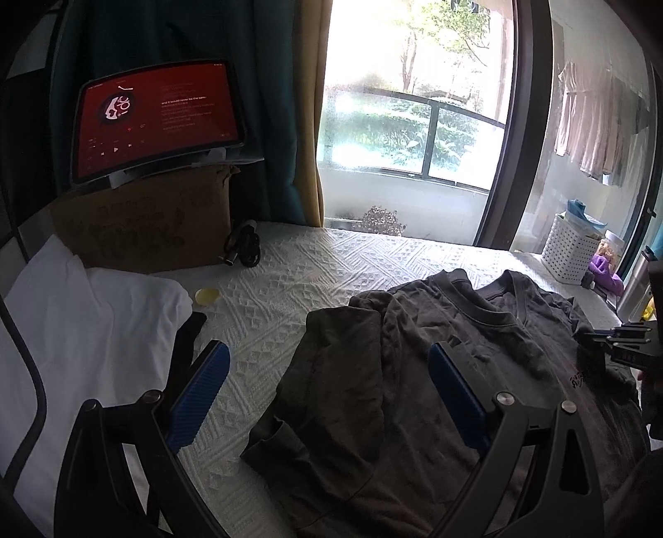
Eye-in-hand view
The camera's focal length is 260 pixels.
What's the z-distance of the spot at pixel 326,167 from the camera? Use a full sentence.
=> Along the camera's viewing axis, the spot at pixel 326,167 is 1705 millimeters out.
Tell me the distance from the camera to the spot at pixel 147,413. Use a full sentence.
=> The depth of the spot at pixel 147,413 is 53 millimeters.
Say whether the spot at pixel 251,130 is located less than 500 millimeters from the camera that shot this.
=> yes
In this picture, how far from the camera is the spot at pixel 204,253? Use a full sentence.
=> The spot at pixel 204,253 has a depth from the camera of 307 millimeters.
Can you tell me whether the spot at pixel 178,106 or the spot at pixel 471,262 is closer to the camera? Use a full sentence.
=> When the spot at pixel 178,106 and the spot at pixel 471,262 are compared by distance to the camera, the closer is the spot at pixel 178,106.
